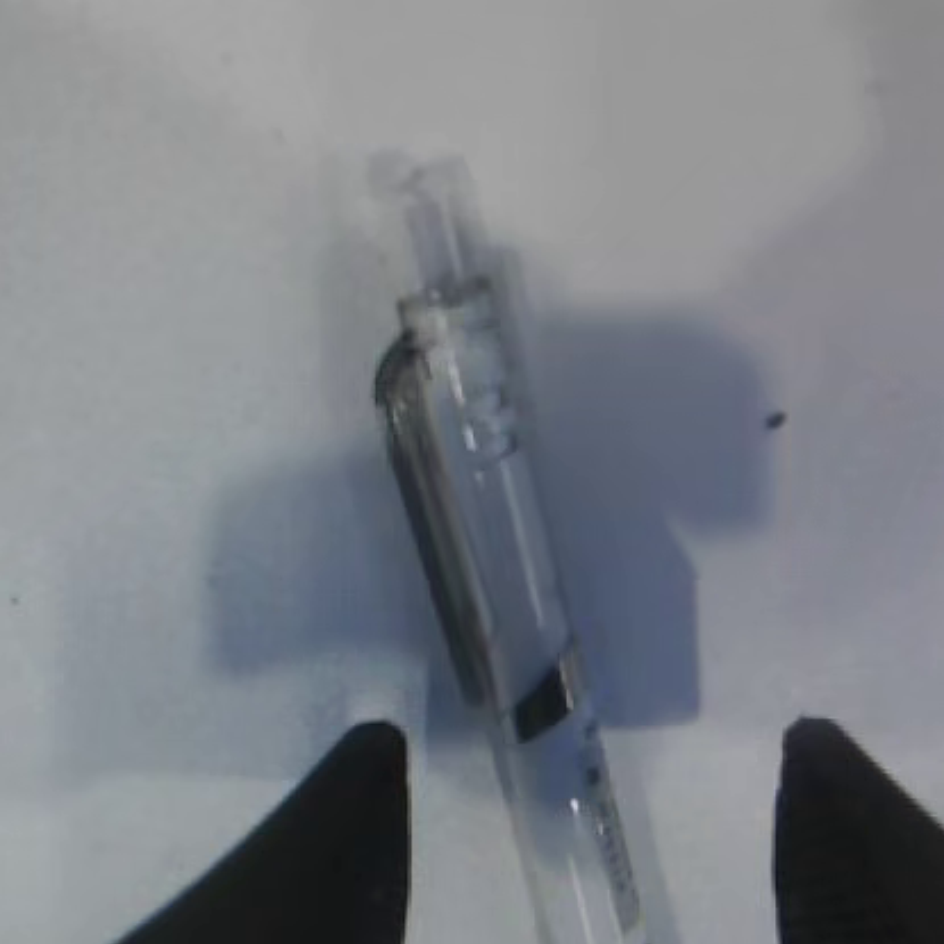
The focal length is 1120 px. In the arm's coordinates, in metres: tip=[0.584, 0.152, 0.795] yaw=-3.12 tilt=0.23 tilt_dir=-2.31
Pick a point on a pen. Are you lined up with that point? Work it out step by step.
Pen: at (508, 638)
Spot straight below the gripper: (581, 762)
Gap right in the image ≈ -0.009 m
Gap up in the image ≈ 0.015 m
Image right, in the arm's axes = (cos(yaw), sin(yaw)) = (cos(-3.12), sin(-3.12)) = (-1.000, -0.022)
Image up, in the arm's axes = (-sin(yaw), cos(yaw)) = (0.022, -1.000)
Move = gap right * image right + gap up * image up = -0.009 * (-1.000, -0.022) + 0.015 * (0.022, -1.000) = (0.009, -0.015) m
Goal = tip + move = (0.584, 0.152) + (0.009, -0.015) = (0.593, 0.137) m
Distance to move = sqrt(0.009^2 + (-0.015)^2) = 0.017 m
Lined up (within 0.02 m)? 0.017 < 0.02, so yes
